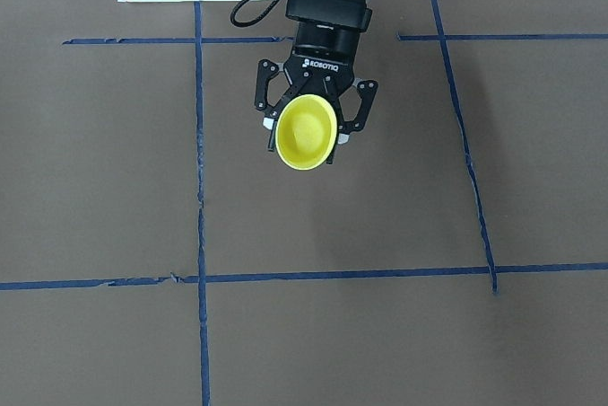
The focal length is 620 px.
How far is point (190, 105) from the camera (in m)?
0.94
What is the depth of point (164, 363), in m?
0.79
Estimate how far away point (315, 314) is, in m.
0.82
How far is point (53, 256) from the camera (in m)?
0.84
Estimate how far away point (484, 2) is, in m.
1.06
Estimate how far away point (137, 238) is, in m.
0.85
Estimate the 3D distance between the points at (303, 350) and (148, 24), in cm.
57.2
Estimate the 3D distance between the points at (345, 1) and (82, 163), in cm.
45.5
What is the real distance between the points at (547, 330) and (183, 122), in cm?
58.3
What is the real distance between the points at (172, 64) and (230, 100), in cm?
11.1
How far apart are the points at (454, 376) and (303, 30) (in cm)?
47.5
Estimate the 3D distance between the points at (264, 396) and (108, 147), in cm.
41.8
